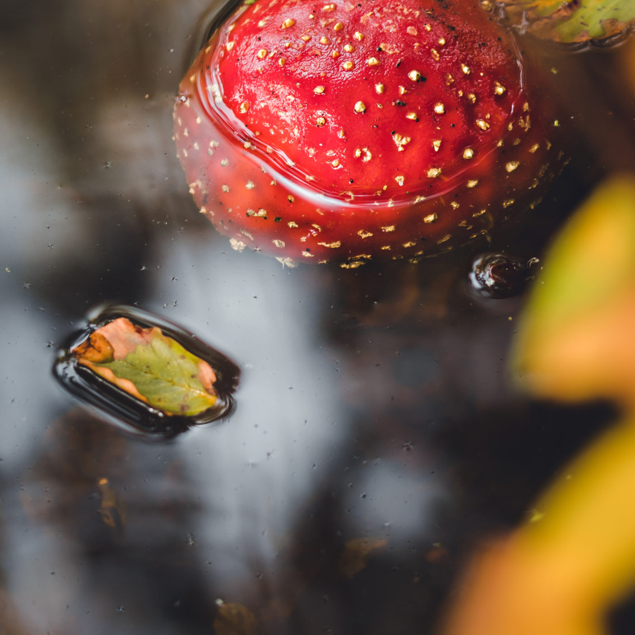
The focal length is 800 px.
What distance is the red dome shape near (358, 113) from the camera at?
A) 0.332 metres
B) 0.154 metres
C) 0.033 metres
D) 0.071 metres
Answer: B
